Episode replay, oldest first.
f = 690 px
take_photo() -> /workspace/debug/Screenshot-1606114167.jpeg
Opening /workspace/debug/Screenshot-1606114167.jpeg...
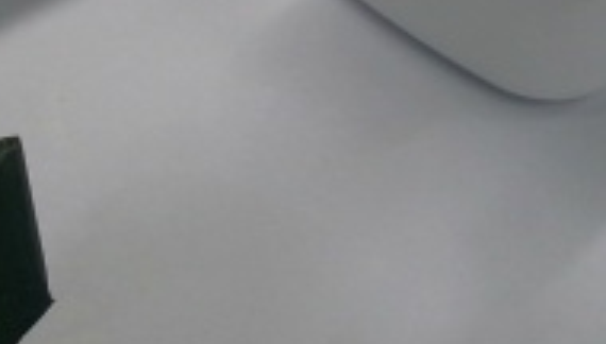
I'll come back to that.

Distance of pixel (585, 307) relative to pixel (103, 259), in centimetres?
Approx. 11 cm.
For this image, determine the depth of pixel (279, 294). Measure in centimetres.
Approx. 16 cm.
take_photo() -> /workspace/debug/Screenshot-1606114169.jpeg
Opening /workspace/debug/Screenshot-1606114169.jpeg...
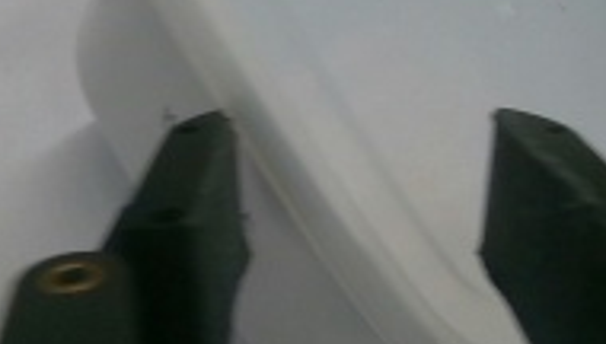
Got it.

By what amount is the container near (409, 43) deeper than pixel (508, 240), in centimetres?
Approx. 3 cm.
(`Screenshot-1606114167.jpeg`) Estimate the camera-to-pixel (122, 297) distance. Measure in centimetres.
Approx. 16 cm.
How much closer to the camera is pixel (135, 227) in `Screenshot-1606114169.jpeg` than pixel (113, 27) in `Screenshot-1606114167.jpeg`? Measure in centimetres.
14 cm.
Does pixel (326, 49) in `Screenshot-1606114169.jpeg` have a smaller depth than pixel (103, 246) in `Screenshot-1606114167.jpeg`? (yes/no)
Yes.
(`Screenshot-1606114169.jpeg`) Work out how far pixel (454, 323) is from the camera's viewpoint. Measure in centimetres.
Approx. 10 cm.
